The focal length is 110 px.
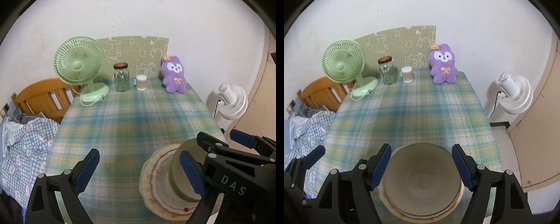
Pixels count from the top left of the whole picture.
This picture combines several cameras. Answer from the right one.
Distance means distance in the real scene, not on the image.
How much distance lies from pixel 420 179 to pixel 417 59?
1.936 feet

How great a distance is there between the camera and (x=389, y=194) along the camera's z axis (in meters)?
0.131

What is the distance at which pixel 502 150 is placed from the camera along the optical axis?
939mm

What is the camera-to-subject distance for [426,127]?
35.4 cm

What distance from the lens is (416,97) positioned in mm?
449

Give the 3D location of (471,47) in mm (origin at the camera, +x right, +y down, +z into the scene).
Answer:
(289, -406, 459)

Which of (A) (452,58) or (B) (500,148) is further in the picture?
(B) (500,148)

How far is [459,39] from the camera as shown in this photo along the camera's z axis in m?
0.434

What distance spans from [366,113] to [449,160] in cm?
38.4

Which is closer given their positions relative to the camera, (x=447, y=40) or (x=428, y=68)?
(x=447, y=40)

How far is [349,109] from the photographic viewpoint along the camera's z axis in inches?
17.14

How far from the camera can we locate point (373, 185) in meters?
0.062

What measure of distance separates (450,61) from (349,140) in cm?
56.3

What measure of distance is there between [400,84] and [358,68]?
228mm

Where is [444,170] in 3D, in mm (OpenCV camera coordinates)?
(35, 82, 147)

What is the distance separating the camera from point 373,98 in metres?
0.468

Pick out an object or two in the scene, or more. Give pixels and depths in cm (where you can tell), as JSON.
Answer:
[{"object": "scalloped plate", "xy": [394, 209]}, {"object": "plaid tablecloth", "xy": [408, 110], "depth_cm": 40.5}, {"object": "bowl", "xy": [422, 179], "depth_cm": 14.6}]

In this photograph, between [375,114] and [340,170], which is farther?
[375,114]
